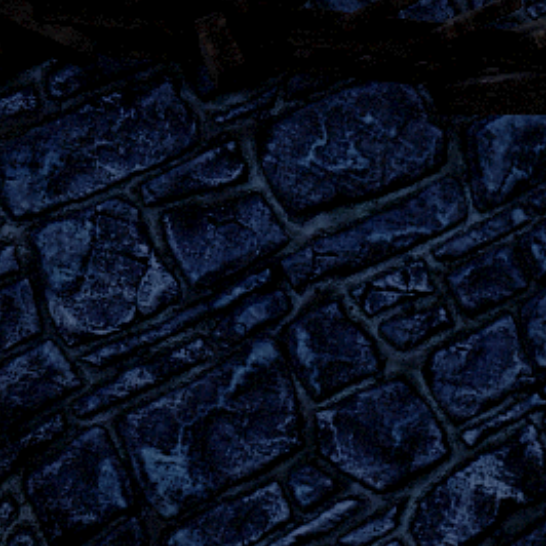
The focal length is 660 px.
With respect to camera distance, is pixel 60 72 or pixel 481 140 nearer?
pixel 60 72

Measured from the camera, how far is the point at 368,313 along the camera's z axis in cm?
458

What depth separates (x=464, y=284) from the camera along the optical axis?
4593 mm

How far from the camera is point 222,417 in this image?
4666mm

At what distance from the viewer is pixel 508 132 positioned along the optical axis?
14.3 feet

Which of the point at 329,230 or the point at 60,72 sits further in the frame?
the point at 329,230

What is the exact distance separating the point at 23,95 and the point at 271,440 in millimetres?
2740

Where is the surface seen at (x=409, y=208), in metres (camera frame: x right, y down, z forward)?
(0.94, -0.46, 4.43)

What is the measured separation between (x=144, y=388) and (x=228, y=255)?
1.00 metres

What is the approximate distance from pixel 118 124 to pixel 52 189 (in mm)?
565

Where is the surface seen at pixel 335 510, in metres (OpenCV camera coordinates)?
(0.46, 1.54, 4.89)

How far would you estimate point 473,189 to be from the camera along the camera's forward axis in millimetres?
4434

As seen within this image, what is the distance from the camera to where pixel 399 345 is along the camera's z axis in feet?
15.3

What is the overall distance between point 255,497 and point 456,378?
1.56 metres

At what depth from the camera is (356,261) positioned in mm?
4488

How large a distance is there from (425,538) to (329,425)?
1100mm

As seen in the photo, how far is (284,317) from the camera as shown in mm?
4538

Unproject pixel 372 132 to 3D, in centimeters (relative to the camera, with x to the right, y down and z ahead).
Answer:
(68, -96, 428)

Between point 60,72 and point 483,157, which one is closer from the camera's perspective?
point 60,72

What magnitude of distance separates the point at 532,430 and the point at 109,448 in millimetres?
2902

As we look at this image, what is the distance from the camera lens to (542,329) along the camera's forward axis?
15.5 ft
